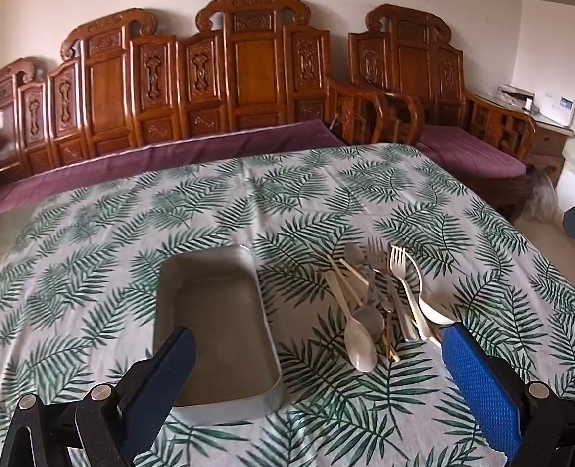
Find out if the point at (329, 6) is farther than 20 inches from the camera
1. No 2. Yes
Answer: 2. Yes
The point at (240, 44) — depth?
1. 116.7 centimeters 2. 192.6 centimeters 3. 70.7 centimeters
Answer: 1. 116.7 centimeters
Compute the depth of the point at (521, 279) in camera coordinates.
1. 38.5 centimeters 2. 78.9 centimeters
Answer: 1. 38.5 centimeters
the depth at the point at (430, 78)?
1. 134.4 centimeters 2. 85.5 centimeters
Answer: 1. 134.4 centimeters
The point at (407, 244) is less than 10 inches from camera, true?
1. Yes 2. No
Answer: 2. No
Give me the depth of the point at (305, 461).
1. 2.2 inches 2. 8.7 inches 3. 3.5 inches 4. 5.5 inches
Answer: 2. 8.7 inches
